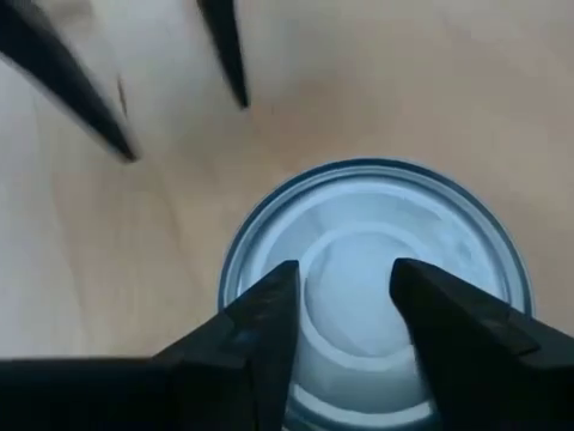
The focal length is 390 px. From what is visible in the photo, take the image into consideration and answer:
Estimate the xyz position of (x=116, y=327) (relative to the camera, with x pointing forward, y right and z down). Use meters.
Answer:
(0.130, -0.055, 0.036)

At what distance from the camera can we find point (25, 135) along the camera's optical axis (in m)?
0.172

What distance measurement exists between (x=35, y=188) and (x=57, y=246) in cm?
3.0

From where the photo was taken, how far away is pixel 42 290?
0.141m

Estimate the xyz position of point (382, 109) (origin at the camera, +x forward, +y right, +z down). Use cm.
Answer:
(14.9, 3.7, -4.1)

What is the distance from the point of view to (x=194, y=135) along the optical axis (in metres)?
0.158

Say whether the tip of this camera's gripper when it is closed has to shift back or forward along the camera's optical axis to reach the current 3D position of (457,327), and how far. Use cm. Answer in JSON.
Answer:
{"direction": "back", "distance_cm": 3.2}

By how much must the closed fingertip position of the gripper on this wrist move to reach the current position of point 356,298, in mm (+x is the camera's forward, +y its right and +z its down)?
(6, 2, 6)

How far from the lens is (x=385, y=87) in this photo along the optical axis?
15.2cm

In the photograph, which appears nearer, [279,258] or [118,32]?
[279,258]

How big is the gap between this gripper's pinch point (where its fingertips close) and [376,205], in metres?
0.028

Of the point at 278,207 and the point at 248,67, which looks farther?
the point at 248,67

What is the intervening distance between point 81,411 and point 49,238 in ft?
0.425

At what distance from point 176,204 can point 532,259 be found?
0.123m

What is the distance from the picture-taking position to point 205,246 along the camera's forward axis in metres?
0.137

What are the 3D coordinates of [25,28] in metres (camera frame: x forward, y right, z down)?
(0.126, -0.080, -0.058)

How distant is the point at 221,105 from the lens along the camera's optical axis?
0.162m

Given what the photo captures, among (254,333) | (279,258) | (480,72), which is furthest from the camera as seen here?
(480,72)

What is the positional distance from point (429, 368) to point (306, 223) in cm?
5.4

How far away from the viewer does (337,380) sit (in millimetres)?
105

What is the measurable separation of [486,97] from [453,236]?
0.065 metres

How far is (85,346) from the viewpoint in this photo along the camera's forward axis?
0.425 ft

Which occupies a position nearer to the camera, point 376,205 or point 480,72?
point 376,205

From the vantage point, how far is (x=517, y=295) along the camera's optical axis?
103mm

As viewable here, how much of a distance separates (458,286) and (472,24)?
0.130 meters

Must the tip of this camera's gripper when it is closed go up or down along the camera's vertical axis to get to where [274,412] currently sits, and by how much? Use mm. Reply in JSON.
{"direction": "down", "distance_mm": 19}

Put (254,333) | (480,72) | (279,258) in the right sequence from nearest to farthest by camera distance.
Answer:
(254,333) < (279,258) < (480,72)
